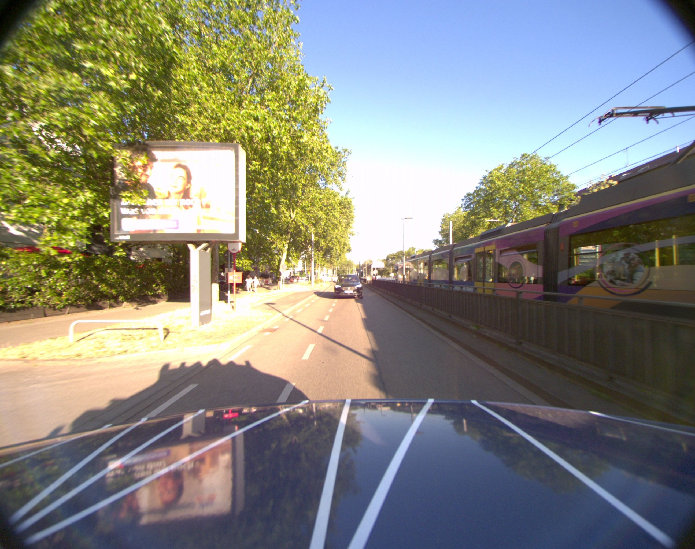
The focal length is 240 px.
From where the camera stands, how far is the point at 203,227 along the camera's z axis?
7.03 m

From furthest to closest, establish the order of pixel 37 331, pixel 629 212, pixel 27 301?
1. pixel 27 301
2. pixel 37 331
3. pixel 629 212

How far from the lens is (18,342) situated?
613 cm

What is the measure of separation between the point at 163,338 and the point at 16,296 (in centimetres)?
655

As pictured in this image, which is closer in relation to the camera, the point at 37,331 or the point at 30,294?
the point at 37,331

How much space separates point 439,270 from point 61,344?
1541 cm

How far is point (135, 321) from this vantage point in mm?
8959

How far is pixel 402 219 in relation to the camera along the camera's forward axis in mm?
13439

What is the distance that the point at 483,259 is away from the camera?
1001cm

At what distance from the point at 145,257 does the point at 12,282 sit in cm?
1615

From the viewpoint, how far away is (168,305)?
13618 millimetres

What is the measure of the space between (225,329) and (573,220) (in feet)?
32.5

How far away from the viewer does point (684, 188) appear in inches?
162

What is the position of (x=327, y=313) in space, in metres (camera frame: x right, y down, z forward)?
(-0.95, 1.59, 10.68)

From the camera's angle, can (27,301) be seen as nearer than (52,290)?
Yes

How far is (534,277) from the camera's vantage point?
23.6 ft

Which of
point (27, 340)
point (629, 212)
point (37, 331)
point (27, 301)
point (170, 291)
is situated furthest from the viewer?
point (170, 291)

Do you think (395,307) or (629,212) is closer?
(629,212)

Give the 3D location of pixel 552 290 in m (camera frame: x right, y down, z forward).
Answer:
(5.43, 0.37, 6.51)

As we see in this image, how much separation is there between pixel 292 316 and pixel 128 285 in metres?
8.71

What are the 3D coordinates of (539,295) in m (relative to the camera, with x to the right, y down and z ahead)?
(5.54, 0.53, 7.09)

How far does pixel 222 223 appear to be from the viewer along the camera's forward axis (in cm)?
703

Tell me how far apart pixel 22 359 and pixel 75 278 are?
257 inches
